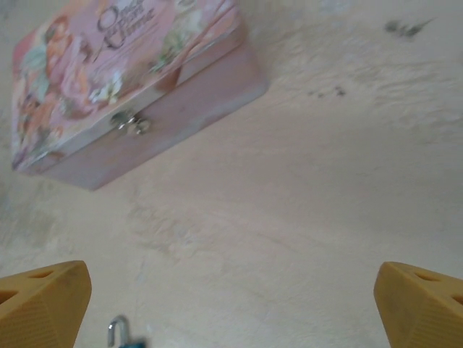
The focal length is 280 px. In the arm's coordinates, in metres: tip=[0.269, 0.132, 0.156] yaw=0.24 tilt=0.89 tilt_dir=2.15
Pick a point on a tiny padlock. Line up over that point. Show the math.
Tiny padlock: pixel (119, 322)
Spot straight below the gripper: (305, 281)
Error right in the picture ~ -0.176 m
Error up in the picture ~ -0.035 m
Picture right, in the arm's axes = (cos(yaw), sin(yaw)) = (cos(0.24), sin(0.24)) = (0.971, 0.238)
Picture up, in the arm's axes = (-sin(yaw), cos(yaw)) = (-0.238, 0.971)
Move = error right * picture right + error up * picture up = -0.176 * (0.971, 0.238) + (-0.035) * (-0.238, 0.971) = (-0.163, -0.076) m
Target = tip + move = (0.269, 0.132) + (-0.163, -0.076) = (0.106, 0.056) m
Length of the move = sqrt((-0.163)**2 + (-0.076)**2) = 0.180 m
Lined up before the move (within 0.02 m)? 0.180 >= 0.02, so no
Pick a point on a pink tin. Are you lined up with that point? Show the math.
Pink tin: pixel (119, 79)
Spot straight below the gripper: (305, 281)
Error right in the picture ~ -0.124 m
Error up in the picture ~ 0.159 m
Picture right, in the arm's axes = (cos(yaw), sin(yaw)) = (cos(0.24), sin(0.24)) = (0.971, 0.238)
Picture up, in the arm's axes = (-sin(yaw), cos(yaw)) = (-0.238, 0.971)
Move = error right * picture right + error up * picture up = -0.124 * (0.971, 0.238) + 0.159 * (-0.238, 0.971) = (-0.158, 0.125) m
Target = tip + move = (0.269, 0.132) + (-0.158, 0.125) = (0.111, 0.257) m
Length of the move = sqrt((-0.158)**2 + 0.125**2) = 0.201 m
Lined up (within 0.02 m)? 0.201 >= 0.02, so no
